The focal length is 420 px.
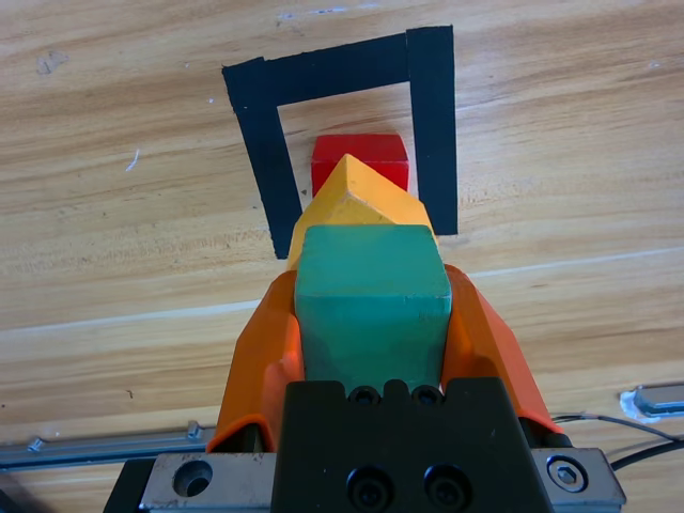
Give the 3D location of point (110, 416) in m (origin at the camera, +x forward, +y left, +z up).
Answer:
(0.322, 0.178, -0.121)

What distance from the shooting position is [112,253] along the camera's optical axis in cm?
24.3

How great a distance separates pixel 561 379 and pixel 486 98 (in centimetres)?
20.4

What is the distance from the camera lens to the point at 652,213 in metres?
0.221

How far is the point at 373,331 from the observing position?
0.113 m

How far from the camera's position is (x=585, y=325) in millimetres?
263

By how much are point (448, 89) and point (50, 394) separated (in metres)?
0.342

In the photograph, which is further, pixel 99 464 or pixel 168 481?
pixel 99 464

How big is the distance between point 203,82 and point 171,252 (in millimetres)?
98

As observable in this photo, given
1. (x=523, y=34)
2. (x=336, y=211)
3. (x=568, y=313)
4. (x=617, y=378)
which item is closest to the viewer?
(x=336, y=211)

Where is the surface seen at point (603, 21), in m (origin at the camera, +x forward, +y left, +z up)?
(0.175, -0.110, 0.100)

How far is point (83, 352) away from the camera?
28.6 centimetres

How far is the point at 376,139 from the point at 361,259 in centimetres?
9.3

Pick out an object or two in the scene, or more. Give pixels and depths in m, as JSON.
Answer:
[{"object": "red cube", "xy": [361, 155], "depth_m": 0.175}, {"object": "small teal-green cube", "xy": [371, 305], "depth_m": 0.109}, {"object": "turned yellow cube", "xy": [353, 197], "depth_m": 0.133}]

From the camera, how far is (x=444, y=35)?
17.9 centimetres

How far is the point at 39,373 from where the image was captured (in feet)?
0.981

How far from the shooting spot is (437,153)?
0.678 ft

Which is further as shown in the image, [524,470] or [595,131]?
[595,131]
